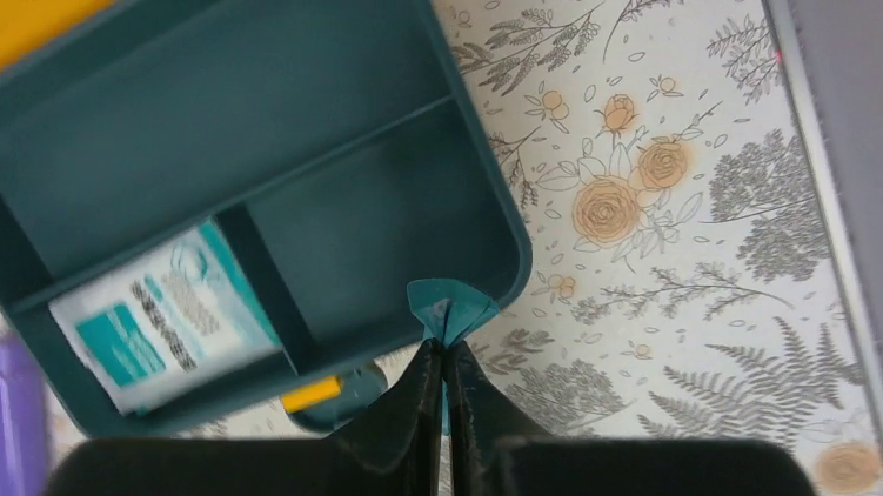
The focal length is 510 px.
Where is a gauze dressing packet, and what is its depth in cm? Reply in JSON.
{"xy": [164, 323], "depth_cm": 22.1}
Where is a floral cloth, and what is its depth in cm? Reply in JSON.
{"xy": [669, 335], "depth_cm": 32.1}
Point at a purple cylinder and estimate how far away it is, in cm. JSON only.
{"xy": [12, 375], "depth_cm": 34.5}
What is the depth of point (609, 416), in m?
0.339
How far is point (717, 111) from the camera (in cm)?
28.5
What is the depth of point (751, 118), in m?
0.284
